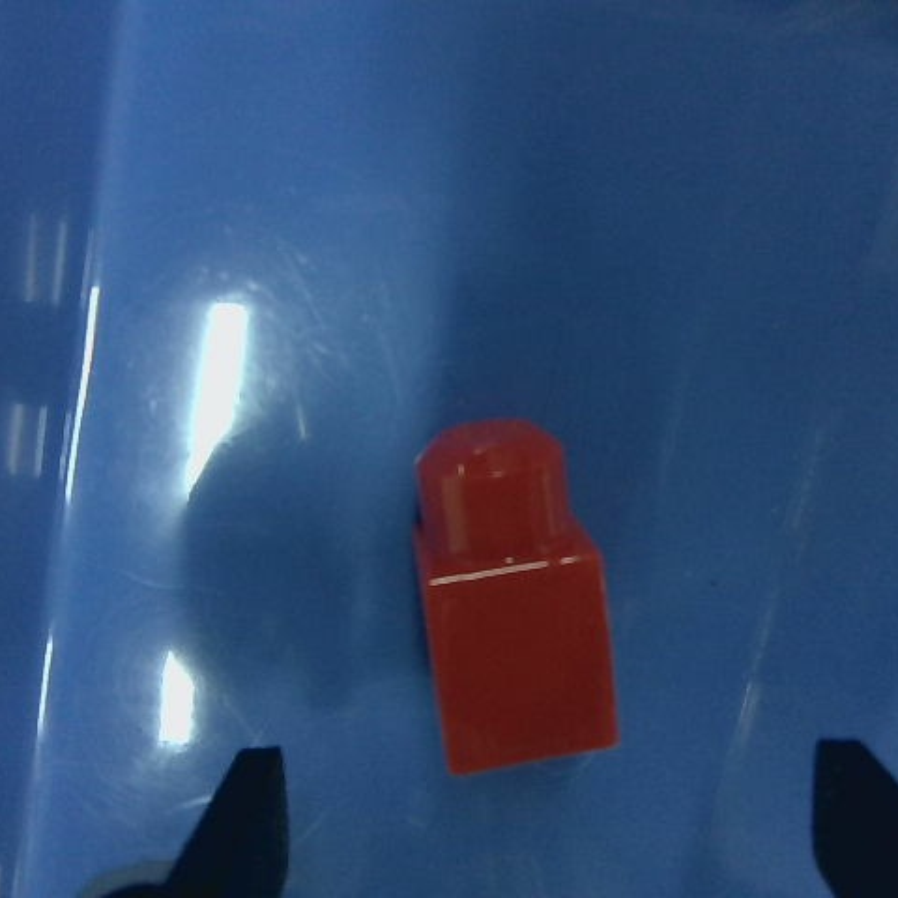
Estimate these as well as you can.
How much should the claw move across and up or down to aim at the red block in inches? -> 0.3 inches left and 1.6 inches up, then it's aligned.
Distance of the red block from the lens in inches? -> Maybe 5.7 inches.
